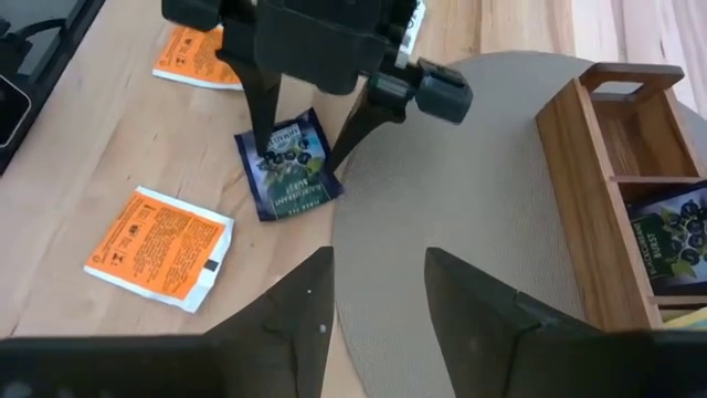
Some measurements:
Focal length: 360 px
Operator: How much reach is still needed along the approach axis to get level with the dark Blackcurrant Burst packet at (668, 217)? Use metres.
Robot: I'd say 0.119 metres.
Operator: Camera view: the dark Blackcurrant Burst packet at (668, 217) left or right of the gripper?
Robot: My answer: right.
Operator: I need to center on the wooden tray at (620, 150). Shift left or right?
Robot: Right!
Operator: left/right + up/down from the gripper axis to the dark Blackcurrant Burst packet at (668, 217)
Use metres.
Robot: Go 0.198 metres right and 0.036 metres down.
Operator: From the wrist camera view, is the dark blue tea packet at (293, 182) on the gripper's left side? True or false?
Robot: True
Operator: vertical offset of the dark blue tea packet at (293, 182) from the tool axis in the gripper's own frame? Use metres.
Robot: Move 0.024 metres down.
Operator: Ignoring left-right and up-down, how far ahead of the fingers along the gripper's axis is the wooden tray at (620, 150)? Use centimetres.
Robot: Looks like 19.2 centimetres.
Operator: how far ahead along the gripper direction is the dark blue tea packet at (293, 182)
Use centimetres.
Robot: 15.2 centimetres along the approach axis.
